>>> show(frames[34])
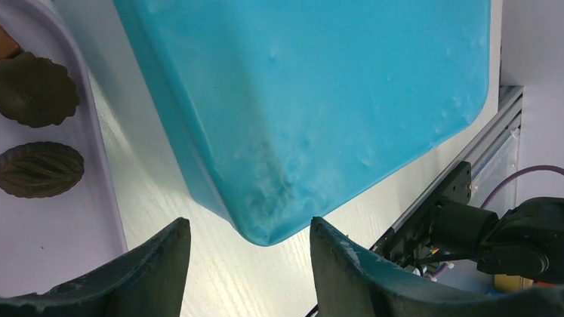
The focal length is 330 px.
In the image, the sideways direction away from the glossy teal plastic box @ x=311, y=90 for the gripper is left.
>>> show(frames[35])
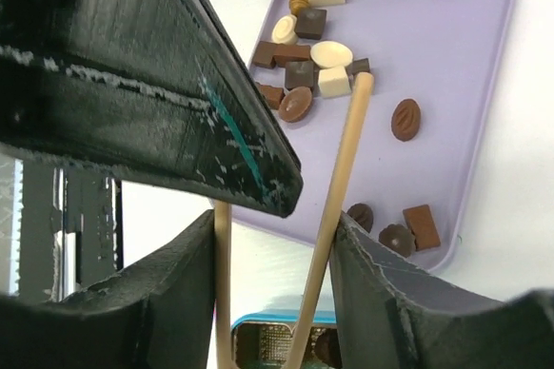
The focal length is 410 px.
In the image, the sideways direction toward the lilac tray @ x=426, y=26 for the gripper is right.
